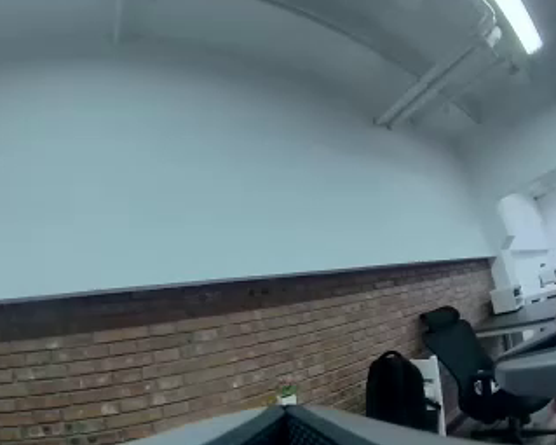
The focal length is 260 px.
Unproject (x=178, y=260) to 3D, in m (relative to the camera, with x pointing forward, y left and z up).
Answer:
(1.026, 0.406, -0.147)

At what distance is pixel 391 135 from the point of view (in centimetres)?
239.2

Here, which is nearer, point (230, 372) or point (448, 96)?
point (230, 372)

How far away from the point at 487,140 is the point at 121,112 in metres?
3.935

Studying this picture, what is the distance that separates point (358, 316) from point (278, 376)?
0.643 meters

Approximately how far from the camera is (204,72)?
1604 millimetres

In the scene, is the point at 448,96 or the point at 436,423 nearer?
the point at 436,423

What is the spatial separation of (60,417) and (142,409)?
33.7cm

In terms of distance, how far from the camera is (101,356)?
0.839 m

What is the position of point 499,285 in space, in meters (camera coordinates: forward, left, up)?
(2.660, -2.779, -0.656)

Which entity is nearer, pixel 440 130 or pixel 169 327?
pixel 169 327

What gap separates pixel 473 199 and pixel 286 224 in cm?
287.1

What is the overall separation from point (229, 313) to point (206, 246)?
1.091 feet

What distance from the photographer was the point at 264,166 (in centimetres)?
146.4

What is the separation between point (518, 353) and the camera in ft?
0.542

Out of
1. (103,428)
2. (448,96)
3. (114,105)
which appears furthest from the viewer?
(448,96)

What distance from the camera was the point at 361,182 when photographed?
1826mm

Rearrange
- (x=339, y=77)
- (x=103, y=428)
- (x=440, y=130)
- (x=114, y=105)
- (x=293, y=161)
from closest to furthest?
(x=103, y=428), (x=114, y=105), (x=293, y=161), (x=339, y=77), (x=440, y=130)

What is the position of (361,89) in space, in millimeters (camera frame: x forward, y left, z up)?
(2398, -774, 1273)

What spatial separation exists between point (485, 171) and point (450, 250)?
5.657 ft

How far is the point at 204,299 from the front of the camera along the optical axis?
1.141m

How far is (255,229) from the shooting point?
1.258 metres

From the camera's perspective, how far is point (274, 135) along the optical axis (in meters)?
1.619
